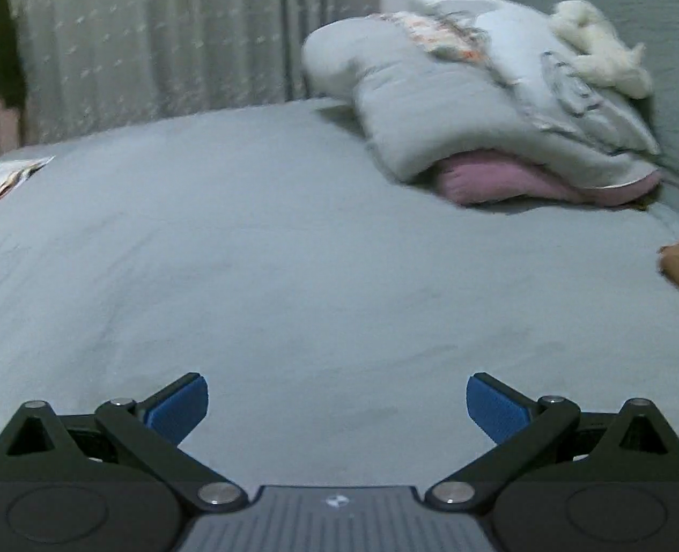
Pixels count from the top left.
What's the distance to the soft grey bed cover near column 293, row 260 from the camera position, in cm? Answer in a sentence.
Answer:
Seen from the camera, the soft grey bed cover near column 293, row 260 lies at a depth of 48.2 cm.
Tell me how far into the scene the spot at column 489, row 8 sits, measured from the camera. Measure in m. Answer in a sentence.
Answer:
Relative to the camera, the spot at column 489, row 8 sits at a depth of 0.677 m.
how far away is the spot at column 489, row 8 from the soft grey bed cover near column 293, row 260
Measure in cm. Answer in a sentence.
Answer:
A straight line from the soft grey bed cover near column 293, row 260 to the spot at column 489, row 8 would be 70.7 cm long.
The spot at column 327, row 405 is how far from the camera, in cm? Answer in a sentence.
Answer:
Seen from the camera, the spot at column 327, row 405 lies at a depth of 30.5 cm.
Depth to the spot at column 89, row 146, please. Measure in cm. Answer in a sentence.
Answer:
In this image, the depth of the spot at column 89, row 146 is roughly 114.7 cm.
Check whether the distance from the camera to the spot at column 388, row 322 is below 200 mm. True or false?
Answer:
False.
